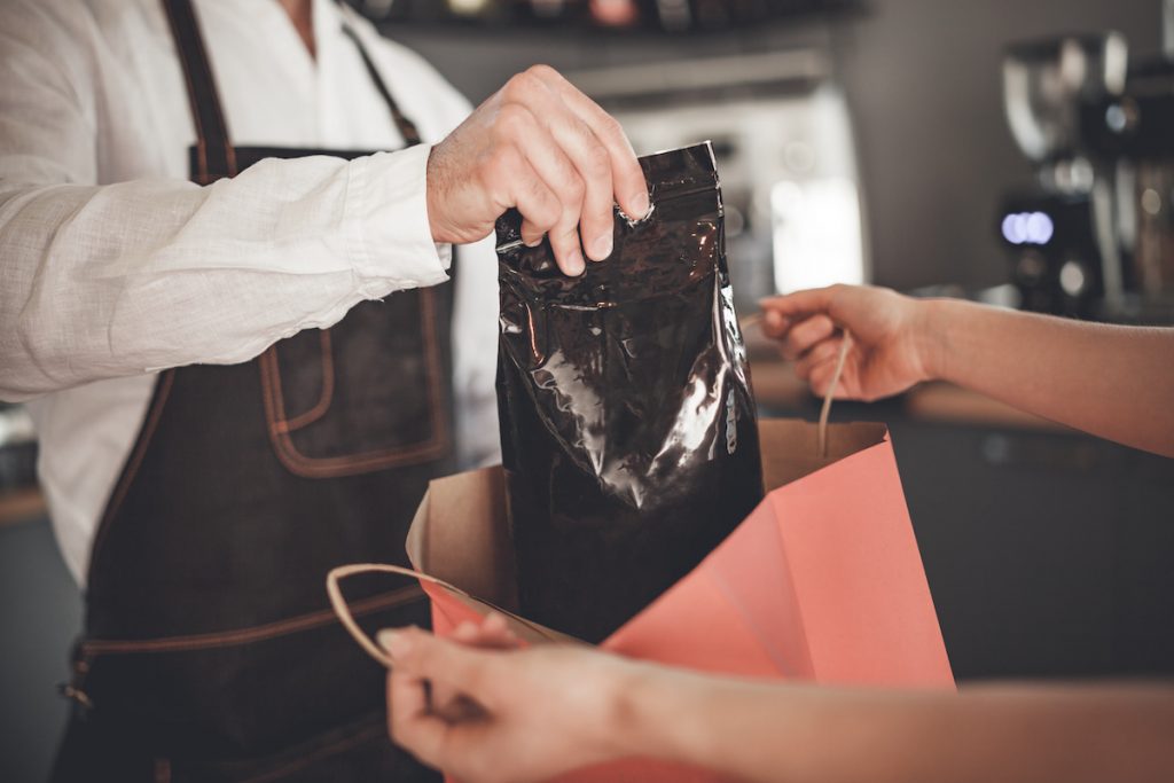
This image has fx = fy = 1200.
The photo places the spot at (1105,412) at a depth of 27 inches.
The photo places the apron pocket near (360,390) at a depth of 35 inches.
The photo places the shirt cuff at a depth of 23 inches.
